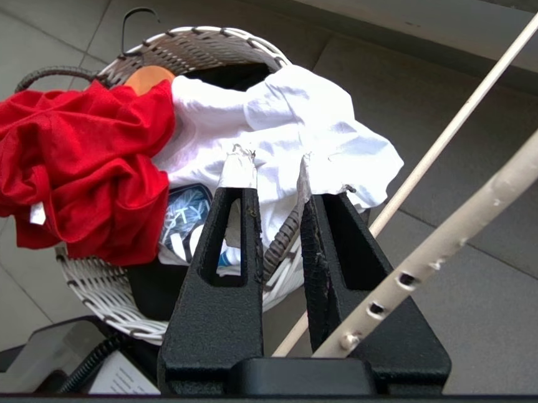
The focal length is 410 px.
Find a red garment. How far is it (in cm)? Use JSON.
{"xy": [59, 149], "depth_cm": 39.0}
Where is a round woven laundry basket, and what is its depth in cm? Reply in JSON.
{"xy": [192, 48], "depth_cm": 47.1}
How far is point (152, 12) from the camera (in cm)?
93.6
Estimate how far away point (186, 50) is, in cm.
47.6
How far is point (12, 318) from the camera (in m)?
1.019
